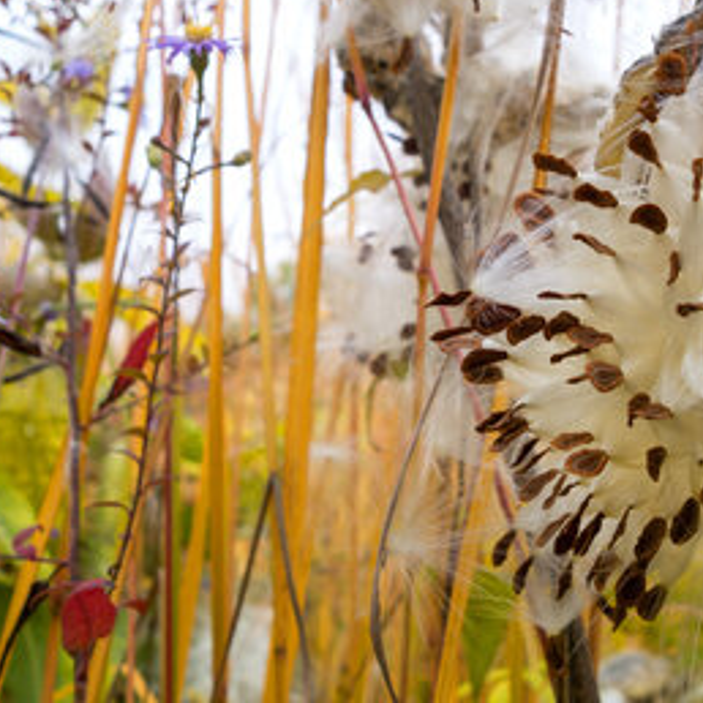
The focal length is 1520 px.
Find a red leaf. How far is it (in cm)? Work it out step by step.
Location: (132, 363)
Opposite edges: (102, 407), (156, 322)
Size in pixels = √((156 - 102)² + (407 - 322)²) = 101 px
Real size ≈ 2.5 cm
Distance from the camera = focal length × real size / size in pixels = 1520 × 2.5 / 101 = 37.6 cm
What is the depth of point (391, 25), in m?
0.371
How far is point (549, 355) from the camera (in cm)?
27.9
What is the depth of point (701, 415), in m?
0.257
